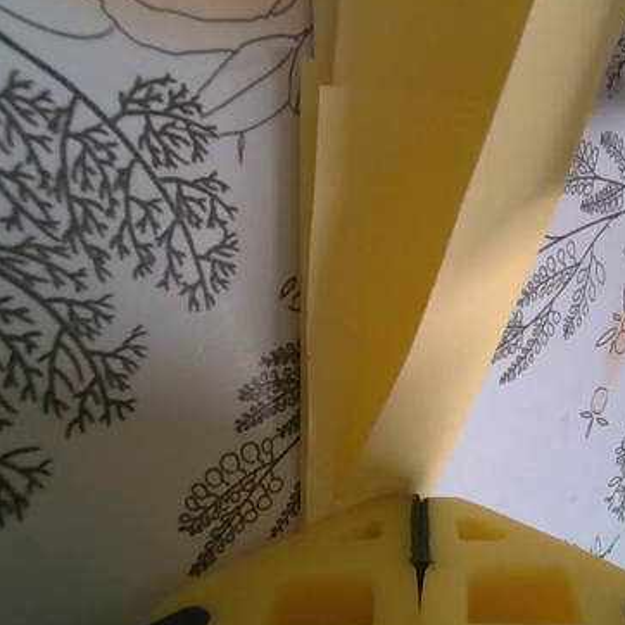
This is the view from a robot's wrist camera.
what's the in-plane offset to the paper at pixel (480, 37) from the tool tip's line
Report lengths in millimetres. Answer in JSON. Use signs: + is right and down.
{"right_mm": 6, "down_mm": -64}
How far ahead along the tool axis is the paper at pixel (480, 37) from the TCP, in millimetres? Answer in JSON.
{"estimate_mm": 8}
